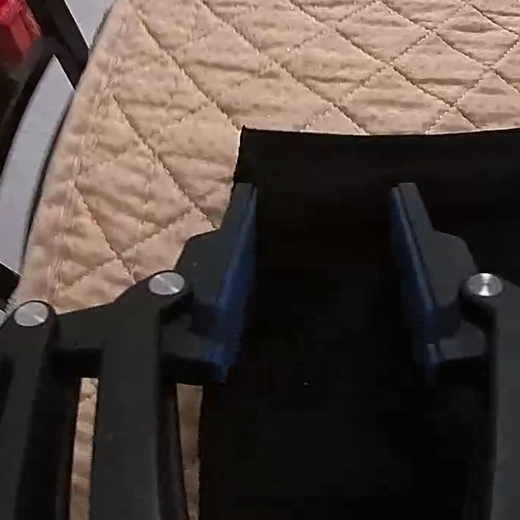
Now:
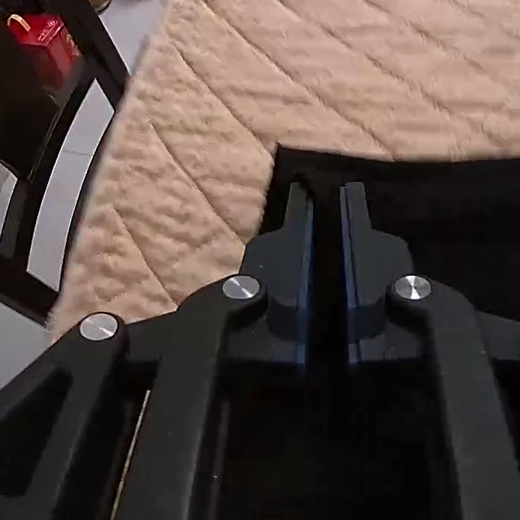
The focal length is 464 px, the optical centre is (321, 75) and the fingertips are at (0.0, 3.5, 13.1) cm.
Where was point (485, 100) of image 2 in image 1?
[459, 78]
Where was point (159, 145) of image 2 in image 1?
[122, 120]
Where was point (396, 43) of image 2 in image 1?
[368, 19]
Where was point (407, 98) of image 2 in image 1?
[379, 74]
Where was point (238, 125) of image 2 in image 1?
[205, 99]
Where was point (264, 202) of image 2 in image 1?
[232, 180]
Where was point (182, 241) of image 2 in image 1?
[146, 221]
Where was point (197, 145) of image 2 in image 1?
[162, 119]
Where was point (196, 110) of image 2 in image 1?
[160, 83]
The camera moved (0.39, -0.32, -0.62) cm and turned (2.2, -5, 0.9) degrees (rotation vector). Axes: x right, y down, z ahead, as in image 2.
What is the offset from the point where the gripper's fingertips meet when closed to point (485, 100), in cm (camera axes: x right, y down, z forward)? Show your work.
In image 1: (459, 78)
Lens distortion: too large to triangulate
Depth by eye ≈ 18.0 cm
Right of the camera ≈ 6.7 cm
Down from the camera ≈ 1.1 cm
From the fingertips = (right, down, depth) - fingertips = (6.7, 1.1, 18.0) - (0.0, 3.5, 13.1) = (6.7, -2.4, 4.9) cm
Between the fingers? no
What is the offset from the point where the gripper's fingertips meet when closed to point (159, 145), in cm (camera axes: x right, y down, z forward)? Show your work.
In image 1: (122, 120)
Lens distortion: too large to triangulate
Depth by eye ≈ 16.3 cm
Right of the camera ≈ -6.0 cm
Down from the camera ≈ 2.6 cm
From the fingertips = (right, down, depth) - fingertips = (-6.0, 2.6, 16.3) - (0.0, 3.5, 13.1) = (-6.0, -0.9, 3.2) cm
Between the fingers? no
